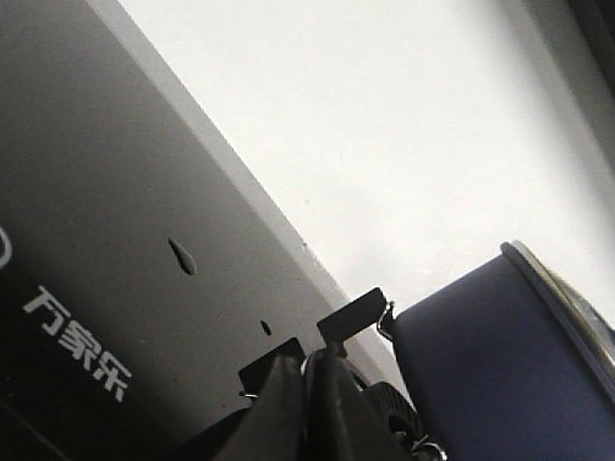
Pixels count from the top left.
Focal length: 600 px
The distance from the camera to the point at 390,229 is 58.9 cm.
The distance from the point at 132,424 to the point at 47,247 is 7.0 cm.
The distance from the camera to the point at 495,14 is 50.6 cm.
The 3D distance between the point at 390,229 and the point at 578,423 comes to 33.7 cm.
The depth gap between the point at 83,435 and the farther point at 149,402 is 3.7 cm.
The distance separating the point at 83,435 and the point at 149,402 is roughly 3.9 cm.
